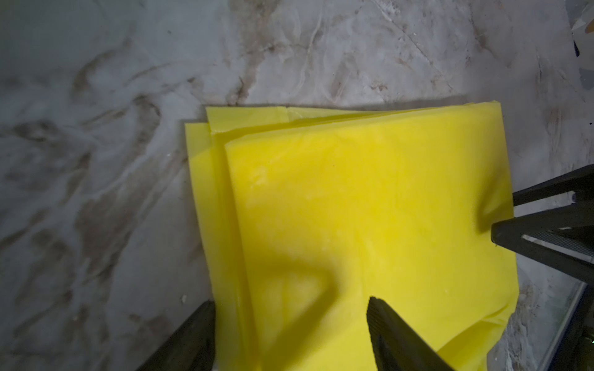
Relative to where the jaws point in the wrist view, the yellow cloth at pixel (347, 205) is 31 millimetres up.
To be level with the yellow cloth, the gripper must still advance 35 millimetres.
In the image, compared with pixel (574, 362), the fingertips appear higher.
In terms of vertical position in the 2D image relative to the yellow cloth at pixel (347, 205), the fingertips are further down.
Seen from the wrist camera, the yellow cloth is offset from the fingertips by 29 millimetres right.
